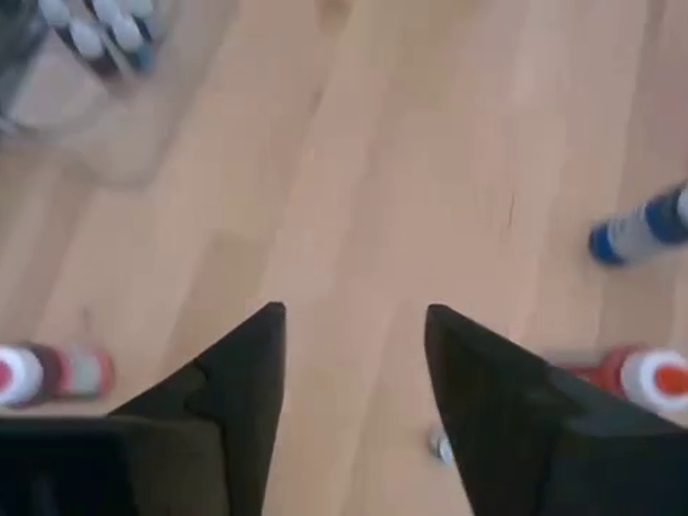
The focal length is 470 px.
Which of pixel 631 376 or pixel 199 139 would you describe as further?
pixel 199 139

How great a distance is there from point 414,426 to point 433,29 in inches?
12.05

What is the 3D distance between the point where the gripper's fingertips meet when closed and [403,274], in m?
0.225

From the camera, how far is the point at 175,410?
0.197ft

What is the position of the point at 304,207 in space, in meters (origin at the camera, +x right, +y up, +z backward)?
(-0.029, 0.037, -0.340)

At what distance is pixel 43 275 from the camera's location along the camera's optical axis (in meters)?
0.317

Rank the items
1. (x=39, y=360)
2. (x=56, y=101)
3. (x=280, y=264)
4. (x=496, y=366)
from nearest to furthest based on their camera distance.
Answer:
(x=496, y=366), (x=39, y=360), (x=280, y=264), (x=56, y=101)

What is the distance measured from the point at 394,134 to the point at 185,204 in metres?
0.166

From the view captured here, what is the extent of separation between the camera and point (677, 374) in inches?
8.76

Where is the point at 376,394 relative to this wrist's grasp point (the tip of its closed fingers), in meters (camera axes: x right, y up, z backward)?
(0.018, -0.073, -0.201)

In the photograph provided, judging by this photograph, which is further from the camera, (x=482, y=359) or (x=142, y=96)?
(x=142, y=96)

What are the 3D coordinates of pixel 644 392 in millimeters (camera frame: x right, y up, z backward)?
(144, -64, -232)

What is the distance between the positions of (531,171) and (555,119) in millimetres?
49

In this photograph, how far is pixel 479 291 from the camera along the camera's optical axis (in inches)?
13.06

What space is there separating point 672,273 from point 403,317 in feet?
0.640

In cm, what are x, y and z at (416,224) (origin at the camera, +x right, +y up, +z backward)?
(5.2, 2.4, -34.1)

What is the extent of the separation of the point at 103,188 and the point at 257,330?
30.1 cm

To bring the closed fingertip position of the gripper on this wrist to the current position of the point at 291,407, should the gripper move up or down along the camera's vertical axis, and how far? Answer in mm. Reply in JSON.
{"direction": "down", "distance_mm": 81}

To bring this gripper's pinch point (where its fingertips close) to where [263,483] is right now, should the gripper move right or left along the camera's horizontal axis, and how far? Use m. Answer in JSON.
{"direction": "left", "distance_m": 0.018}

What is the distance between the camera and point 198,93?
35.7 cm

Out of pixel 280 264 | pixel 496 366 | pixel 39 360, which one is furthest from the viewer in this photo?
pixel 280 264

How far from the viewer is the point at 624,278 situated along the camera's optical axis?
0.340 metres

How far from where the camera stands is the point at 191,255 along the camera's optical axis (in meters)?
0.326

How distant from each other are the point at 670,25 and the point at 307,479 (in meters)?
0.449

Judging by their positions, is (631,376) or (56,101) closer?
(631,376)

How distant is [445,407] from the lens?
10.4cm

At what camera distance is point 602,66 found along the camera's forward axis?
381 mm
